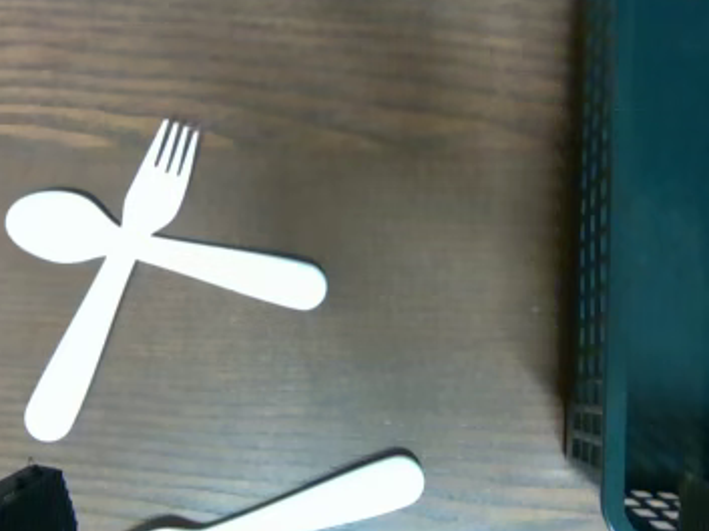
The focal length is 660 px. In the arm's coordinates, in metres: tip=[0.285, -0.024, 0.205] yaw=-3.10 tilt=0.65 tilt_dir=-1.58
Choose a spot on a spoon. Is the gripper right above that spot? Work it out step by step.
Spoon: at (231, 272)
Where the gripper would land: (344, 431)
Offset right in the picture ≈ -0.057 m
Offset up in the picture ≈ 0.074 m
Picture right, in the arm's axes = (cos(yaw), sin(yaw)) = (cos(-3.10), sin(-3.10)) = (-0.999, -0.042)
Picture up, in the arm's axes = (-sin(yaw), cos(yaw)) = (0.042, -0.999)
Move = offset right × picture right + offset up × picture up = -0.057 × (-0.999, -0.042) + 0.074 × (0.042, -0.999) = (0.060, -0.072) m
New position = tip + move = (0.285, -0.024) + (0.060, -0.072) = (0.345, -0.096) m
Distance to move = √(0.060² + (-0.072)²) = 0.094 m
Lined up (within 0.02 m)? 0.094 ≥ 0.02, so no
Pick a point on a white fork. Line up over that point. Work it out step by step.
White fork: at (258, 521)
Where the gripper would land: (344, 431)
Offset right in the picture ≈ -0.040 m
Offset up in the picture ≈ -0.040 m
Picture right, in the arm's axes = (cos(yaw), sin(yaw)) = (cos(-3.10), sin(-3.10)) = (-0.999, -0.042)
Picture up, in the arm's axes = (-sin(yaw), cos(yaw)) = (0.042, -0.999)
Move = offset right × picture right + offset up × picture up = -0.040 × (-0.999, -0.042) + (-0.040) × (0.042, -0.999) = (0.038, 0.042) m
New position = tip + move = (0.285, -0.024) + (0.038, 0.042) = (0.323, 0.018) m
Distance to move = √(0.038² + 0.042²) = 0.057 m
Lined up before the move (within 0.02 m)? 0.057 ≥ 0.02, so no
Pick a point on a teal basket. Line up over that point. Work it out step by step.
Teal basket: at (683, 212)
Where the gripper would land: (344, 431)
Offset right in the picture ≈ 0.169 m
Offset up in the picture ≈ 0.110 m
Picture right, in the arm's axes = (cos(yaw), sin(yaw)) = (cos(-3.10), sin(-3.10)) = (-0.999, -0.042)
Picture up, in the arm's axes = (-sin(yaw), cos(yaw)) = (0.042, -0.999)
Move = offset right × picture right + offset up × picture up = 0.169 × (-0.999, -0.042) + 0.110 × (0.042, -0.999) = (-0.164, -0.117) m
New position = tip + move = (0.285, -0.024) + (-0.164, -0.117) = (0.121, -0.141) m
Distance to move = √((-0.164)² + (-0.117)²) = 0.201 m
Lined up before the move (within 0.02 m)? 0.201 ≥ 0.02, so no
